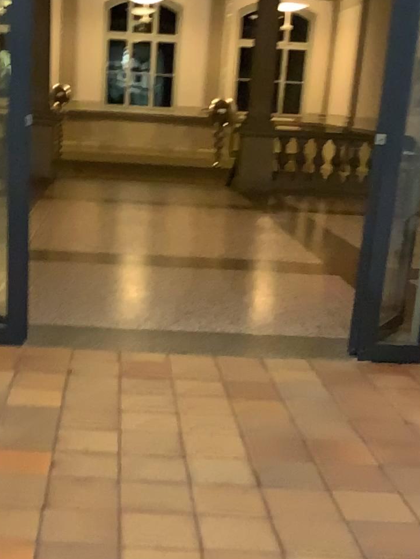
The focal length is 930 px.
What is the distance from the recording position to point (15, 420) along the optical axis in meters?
3.74

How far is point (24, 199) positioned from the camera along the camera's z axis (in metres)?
4.80

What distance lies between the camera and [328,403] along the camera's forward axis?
4.27 metres

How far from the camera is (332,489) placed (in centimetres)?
331

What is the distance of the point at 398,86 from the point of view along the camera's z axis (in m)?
4.79

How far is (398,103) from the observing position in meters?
4.79

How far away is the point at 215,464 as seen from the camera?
3.45 m

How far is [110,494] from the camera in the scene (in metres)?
3.11
